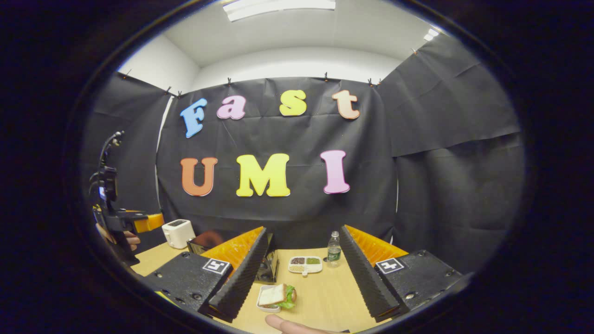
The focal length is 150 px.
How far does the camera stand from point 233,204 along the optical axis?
890 mm

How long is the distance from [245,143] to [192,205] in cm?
62.0

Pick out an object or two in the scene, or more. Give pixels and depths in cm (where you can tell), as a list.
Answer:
- water bottle [333, 247]
- divided snack tray [304, 264]: 57.8 cm
- sandwich [278, 295]

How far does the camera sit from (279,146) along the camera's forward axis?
94.4 centimetres

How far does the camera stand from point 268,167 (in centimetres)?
93.3

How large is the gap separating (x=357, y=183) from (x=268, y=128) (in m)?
0.72

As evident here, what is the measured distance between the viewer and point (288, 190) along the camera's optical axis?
0.92 m

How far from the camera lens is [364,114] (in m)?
0.92

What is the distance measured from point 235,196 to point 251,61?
4.942 feet

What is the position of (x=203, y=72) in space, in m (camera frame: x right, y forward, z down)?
(-1.105, 1.077, -1.278)

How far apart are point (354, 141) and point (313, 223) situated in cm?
65.6

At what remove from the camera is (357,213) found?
895 mm

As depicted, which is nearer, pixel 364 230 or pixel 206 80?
pixel 364 230

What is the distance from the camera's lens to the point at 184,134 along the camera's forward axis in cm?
86.6

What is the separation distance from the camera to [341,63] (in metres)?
1.05

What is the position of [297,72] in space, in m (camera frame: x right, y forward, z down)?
(-0.009, 0.990, -0.918)
